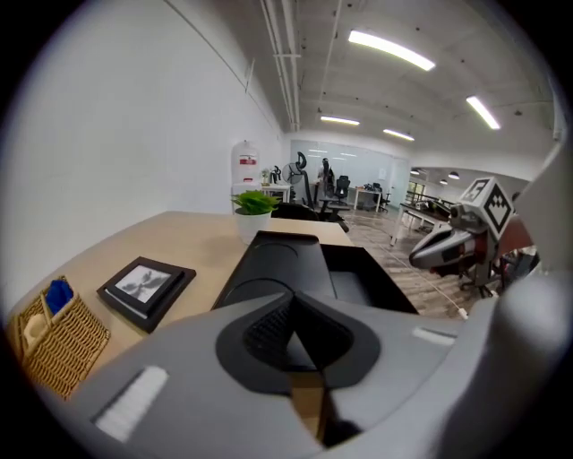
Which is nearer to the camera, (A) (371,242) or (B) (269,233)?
(B) (269,233)

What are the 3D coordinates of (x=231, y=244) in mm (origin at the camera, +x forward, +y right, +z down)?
(385, -174, 49)

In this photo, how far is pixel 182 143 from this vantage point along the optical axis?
2.264 feet

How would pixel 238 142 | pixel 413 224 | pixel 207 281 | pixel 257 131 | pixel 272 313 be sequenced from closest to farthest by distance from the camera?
pixel 272 313 → pixel 207 281 → pixel 238 142 → pixel 257 131 → pixel 413 224

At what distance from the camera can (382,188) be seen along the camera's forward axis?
14.170 ft

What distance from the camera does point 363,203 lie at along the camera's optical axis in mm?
4469

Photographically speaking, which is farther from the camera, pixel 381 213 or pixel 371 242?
pixel 381 213

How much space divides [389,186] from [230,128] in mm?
5347

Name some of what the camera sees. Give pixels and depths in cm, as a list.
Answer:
- box (276, 262): 20.8 cm

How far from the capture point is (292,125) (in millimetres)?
3795

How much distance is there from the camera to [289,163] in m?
4.49

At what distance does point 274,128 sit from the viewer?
2971 mm

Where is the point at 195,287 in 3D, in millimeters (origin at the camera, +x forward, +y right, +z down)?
(217, -181, 115)

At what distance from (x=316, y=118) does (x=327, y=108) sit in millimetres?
727

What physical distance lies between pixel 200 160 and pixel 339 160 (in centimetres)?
466.6

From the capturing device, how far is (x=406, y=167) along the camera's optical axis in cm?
385.3

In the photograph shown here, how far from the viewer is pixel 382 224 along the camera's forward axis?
313.4cm

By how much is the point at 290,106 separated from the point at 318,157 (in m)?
2.16
